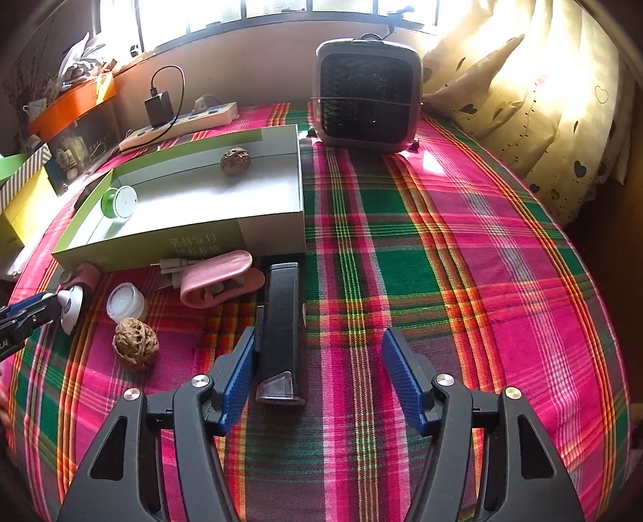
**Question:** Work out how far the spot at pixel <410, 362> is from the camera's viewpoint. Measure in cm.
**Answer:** 8.2 cm

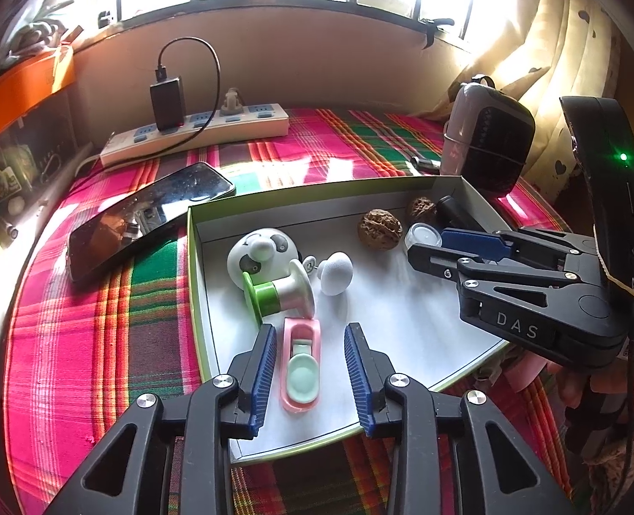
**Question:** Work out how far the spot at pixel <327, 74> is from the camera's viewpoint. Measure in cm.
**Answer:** 39.0 cm

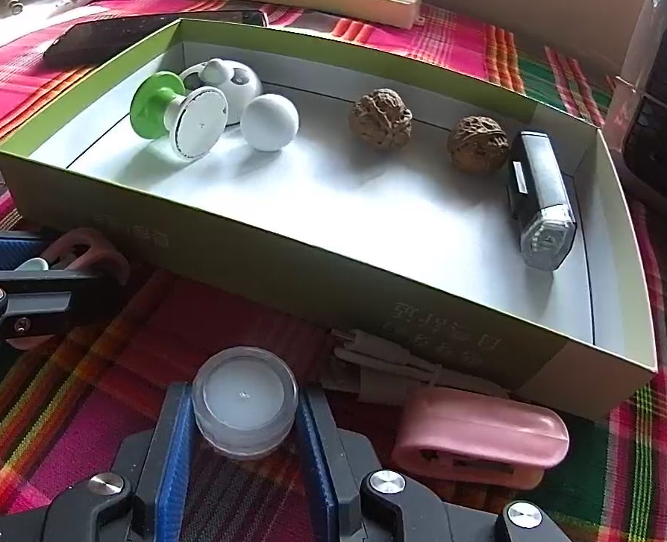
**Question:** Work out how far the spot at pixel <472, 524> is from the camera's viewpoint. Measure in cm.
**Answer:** 7.3 cm

